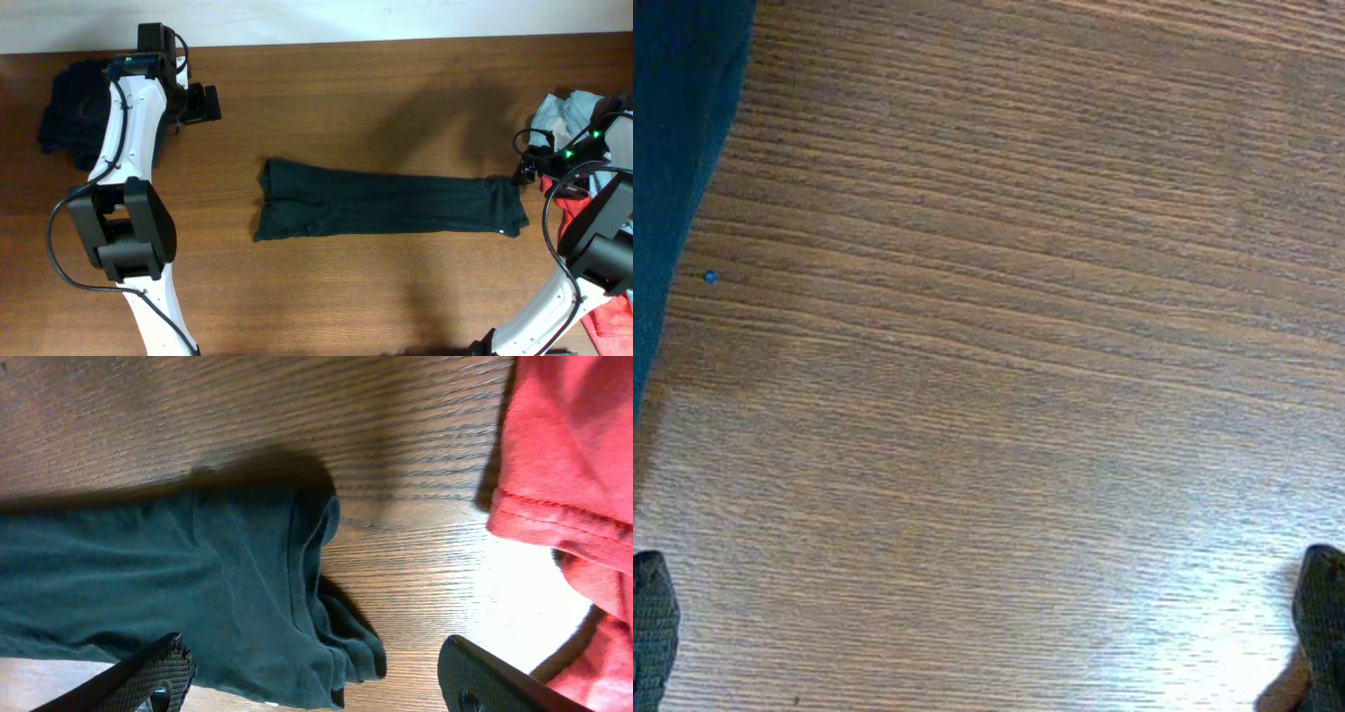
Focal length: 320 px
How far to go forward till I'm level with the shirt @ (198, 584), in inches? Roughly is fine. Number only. 3
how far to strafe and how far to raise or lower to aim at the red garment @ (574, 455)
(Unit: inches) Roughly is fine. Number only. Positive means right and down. [+3, -2]
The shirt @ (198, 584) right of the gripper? No.
